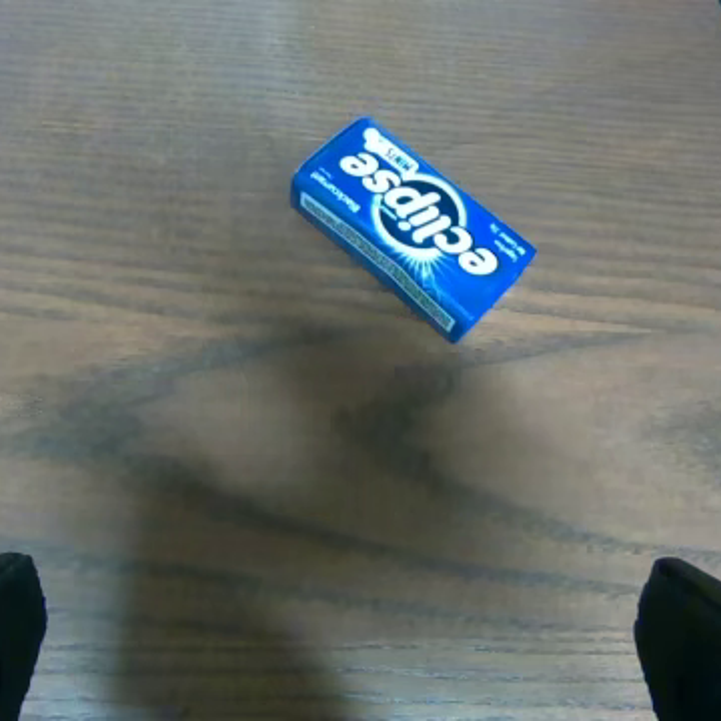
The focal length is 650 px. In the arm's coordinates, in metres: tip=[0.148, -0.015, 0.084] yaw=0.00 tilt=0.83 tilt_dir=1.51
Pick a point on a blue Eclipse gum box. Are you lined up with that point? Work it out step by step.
Blue Eclipse gum box: pixel (407, 223)
Going straight down, the gripper lands at: (306, 604)
Gap right in the picture ≈ 0.028 m
Gap up in the picture ≈ 0.114 m
Picture right, in the arm's axes = (cos(yaw), sin(yaw)) = (cos(0.00), sin(0.00)) = (1.000, 0.000)
Picture up, in the arm's axes = (-sin(yaw), cos(yaw)) = (0.000, 1.000)
Move = gap right * picture right + gap up * picture up = 0.028 * (1.000, 0.000) + 0.114 * (0.000, 1.000) = (0.028, 0.114) m
Goal = tip + move = (0.148, -0.015) + (0.028, 0.114) = (0.176, 0.099) m
Distance to move = sqrt(0.028^2 + 0.114^2) = 0.117 m
Lined up (within 0.02 m)? 0.117 >= 0.02, so no
